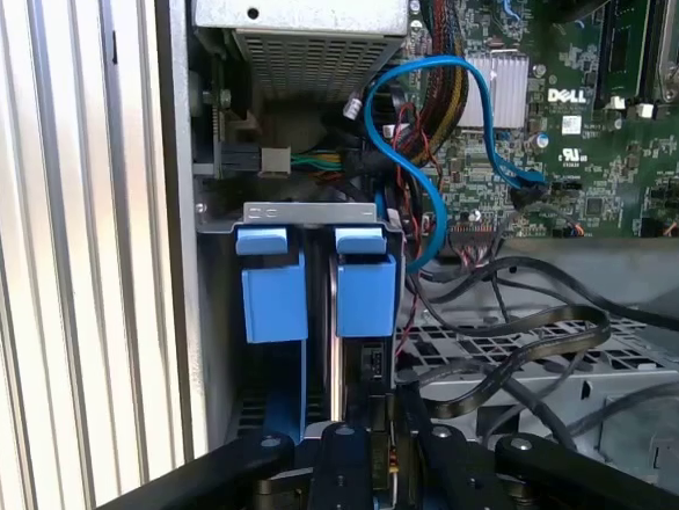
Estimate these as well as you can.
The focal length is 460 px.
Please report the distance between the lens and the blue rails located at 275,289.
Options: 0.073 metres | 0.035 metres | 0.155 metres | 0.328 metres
0.155 metres
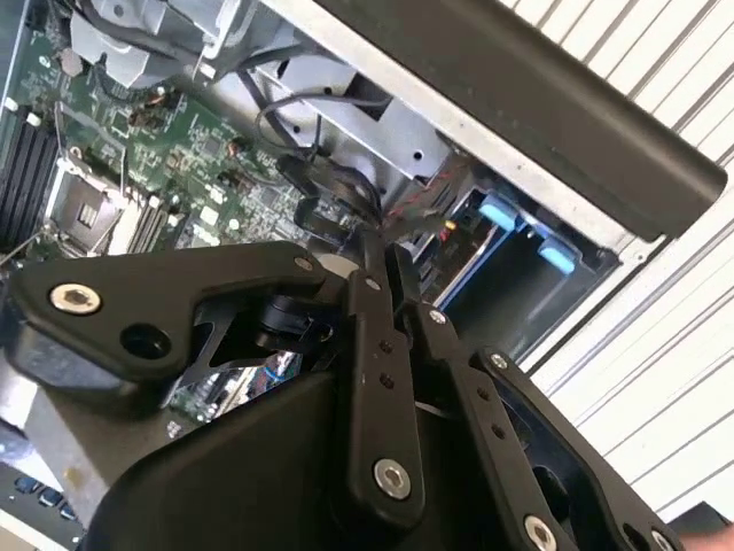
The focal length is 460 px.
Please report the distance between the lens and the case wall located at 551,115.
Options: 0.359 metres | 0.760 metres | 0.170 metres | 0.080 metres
0.170 metres
